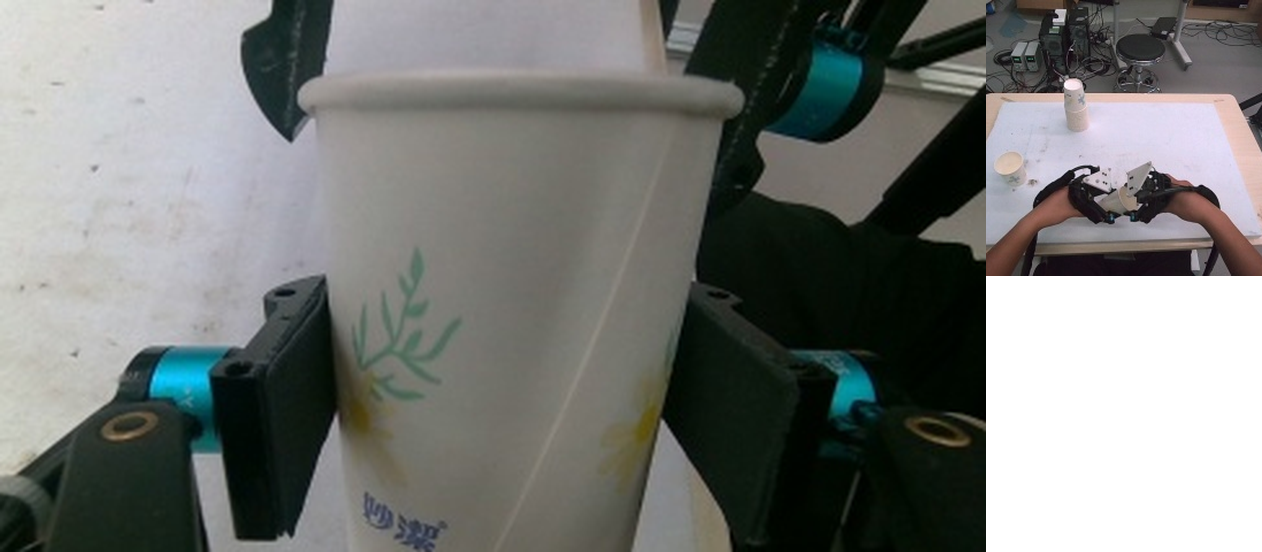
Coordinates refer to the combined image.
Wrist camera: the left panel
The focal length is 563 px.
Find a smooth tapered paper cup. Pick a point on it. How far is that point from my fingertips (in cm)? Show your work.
Where the fingertips would meet: pixel (496, 339), depth ≈ 11.2 cm
Smooth tapered paper cup: pixel (506, 363), depth ≈ 6.5 cm
Forward = object depth - fingertip depth = 6.5 - 11.2 = -4.7 cm
Right of the fingertips ≈ -0.3 cm
Down from the fingertips ≈ 0.0 cm
Total distance = √(forward² + right² + down²) = √((-4.7)² + (-0.3)² + 0.0²) = 4.7 cm
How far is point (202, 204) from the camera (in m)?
0.19
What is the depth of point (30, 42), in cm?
21.6
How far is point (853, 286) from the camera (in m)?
0.30
